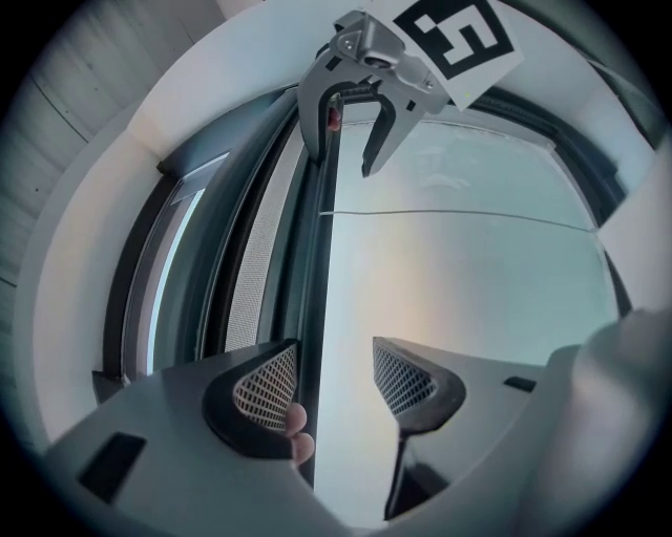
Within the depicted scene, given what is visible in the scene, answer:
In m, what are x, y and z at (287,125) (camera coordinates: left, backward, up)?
(0.078, -0.195, 0.222)

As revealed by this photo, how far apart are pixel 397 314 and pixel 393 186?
186mm

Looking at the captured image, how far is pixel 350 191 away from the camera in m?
0.231

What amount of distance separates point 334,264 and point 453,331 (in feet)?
0.510

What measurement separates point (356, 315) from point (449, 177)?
261 millimetres

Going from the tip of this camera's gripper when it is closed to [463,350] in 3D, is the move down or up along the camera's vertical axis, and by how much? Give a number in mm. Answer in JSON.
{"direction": "down", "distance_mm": 37}

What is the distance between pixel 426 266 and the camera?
0.557ft

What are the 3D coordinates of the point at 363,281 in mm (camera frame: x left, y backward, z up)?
(-31, -179, -18)

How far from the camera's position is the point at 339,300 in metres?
0.177

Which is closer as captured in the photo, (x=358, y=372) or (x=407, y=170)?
(x=358, y=372)

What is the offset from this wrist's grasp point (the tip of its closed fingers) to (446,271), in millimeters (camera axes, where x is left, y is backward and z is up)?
(-120, -53, 48)

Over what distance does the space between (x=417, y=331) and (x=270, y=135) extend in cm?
30.3

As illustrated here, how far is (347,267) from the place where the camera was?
0.189 meters

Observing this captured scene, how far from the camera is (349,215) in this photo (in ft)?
0.706

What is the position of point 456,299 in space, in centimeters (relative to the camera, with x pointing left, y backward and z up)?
(-13.3, -15.0, -3.7)

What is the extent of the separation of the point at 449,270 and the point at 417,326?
0.253 ft

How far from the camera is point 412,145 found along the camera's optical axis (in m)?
0.250

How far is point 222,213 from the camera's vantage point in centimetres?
12.3

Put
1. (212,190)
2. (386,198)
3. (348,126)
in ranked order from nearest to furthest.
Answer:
(212,190) < (386,198) < (348,126)

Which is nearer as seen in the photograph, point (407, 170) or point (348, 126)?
point (407, 170)

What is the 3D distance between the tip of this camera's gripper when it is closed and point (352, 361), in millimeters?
62

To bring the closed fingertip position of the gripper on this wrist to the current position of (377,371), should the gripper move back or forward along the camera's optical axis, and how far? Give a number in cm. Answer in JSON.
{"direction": "back", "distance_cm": 2.3}

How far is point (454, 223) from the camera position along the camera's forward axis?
18.0 centimetres

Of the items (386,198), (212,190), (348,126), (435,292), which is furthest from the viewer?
(348,126)

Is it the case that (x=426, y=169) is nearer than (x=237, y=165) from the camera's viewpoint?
No

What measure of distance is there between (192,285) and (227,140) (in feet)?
1.893

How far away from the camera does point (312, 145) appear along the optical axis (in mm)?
135
